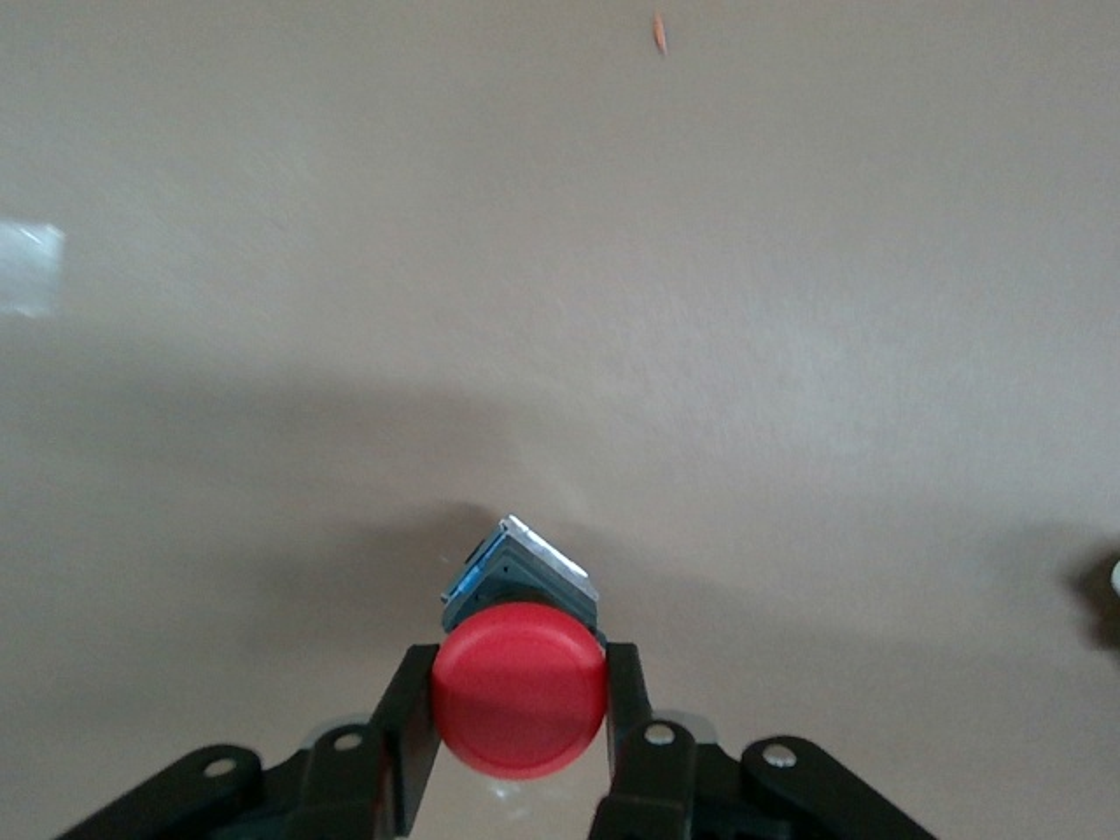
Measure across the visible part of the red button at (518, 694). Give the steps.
Real size ≈ 3.9 cm
Endpoints: (518, 604), (518, 777)
Size in the image = 777 − 604 = 173 px
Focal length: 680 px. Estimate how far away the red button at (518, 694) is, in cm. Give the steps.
Distance from the camera = focal length × real size / size in the image = 680 × 3.9 / 173 = 15.3 cm
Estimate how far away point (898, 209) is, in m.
0.24
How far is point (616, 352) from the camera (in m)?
0.24
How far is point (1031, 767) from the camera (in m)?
0.27
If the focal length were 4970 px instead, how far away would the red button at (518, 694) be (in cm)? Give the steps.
Distance from the camera = focal length × real size / size in the image = 4970 × 3.9 / 173 = 112.0 cm
